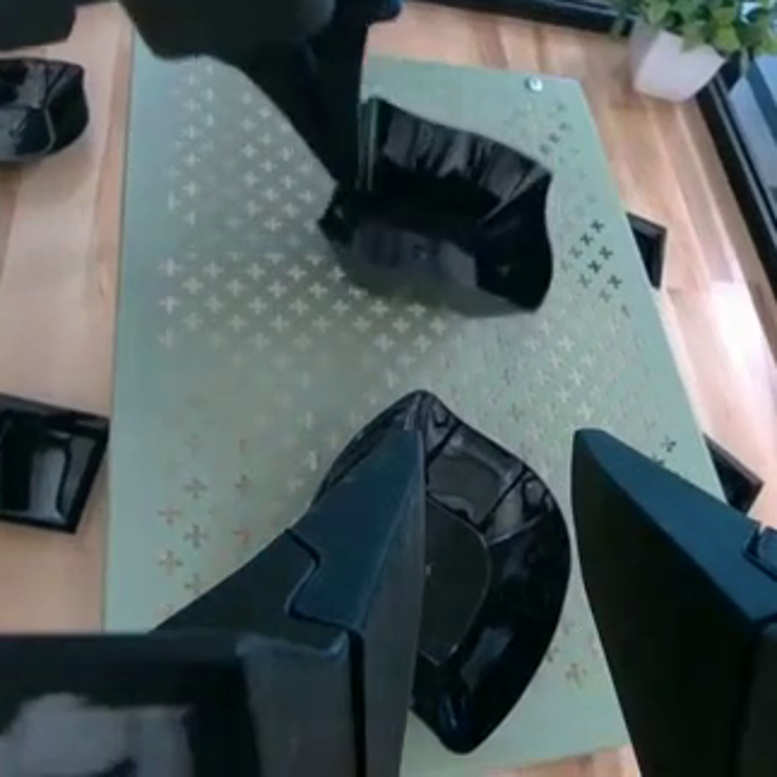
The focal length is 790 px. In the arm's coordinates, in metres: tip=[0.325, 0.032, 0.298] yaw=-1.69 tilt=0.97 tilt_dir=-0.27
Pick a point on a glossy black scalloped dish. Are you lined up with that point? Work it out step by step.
Glossy black scalloped dish: at (496, 528)
Spot straight below the gripper: (314, 745)
Offset right in the picture ≈ 0.039 m
Offset up in the picture ≈ 0.046 m
Picture right, in the arm's axes = (cos(yaw), sin(yaw)) = (cos(-1.69), sin(-1.69)) = (-0.119, -0.993)
Picture up, in the arm's axes = (-sin(yaw), cos(yaw)) = (0.993, -0.119)
Move = offset right × picture right + offset up × picture up = 0.039 × (-0.119, -0.993) + 0.046 × (0.993, -0.119) = (0.041, -0.044) m
Target = tip + move = (0.325, 0.032) + (0.041, -0.044) = (0.366, -0.012) m
Length of the move = √(0.041² + (-0.044)²) = 0.060 m
Lined up (within 0.02 m)? 0.060 ≥ 0.02, so no
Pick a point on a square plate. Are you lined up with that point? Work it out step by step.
Square plate: at (37, 448)
Spot straight below the gripper: (314, 745)
Offset right in the picture ≈ -0.150 m
Offset up in the picture ≈ 0.125 m
Picture right, in the arm's axes = (cos(yaw), sin(yaw)) = (cos(-1.69), sin(-1.69)) = (-0.119, -0.993)
Picture up, in the arm's axes = (-sin(yaw), cos(yaw)) = (0.993, -0.119)
Move = offset right × picture right + offset up × picture up = -0.150 × (-0.119, -0.993) + 0.125 × (0.993, -0.119) = (0.142, 0.134) m
Target = tip + move = (0.325, 0.032) + (0.142, 0.134) = (0.467, 0.166) m
Length of the move = √(0.142² + 0.134²) = 0.195 m
Lined up (within 0.02 m)? 0.195 ≥ 0.02, so no
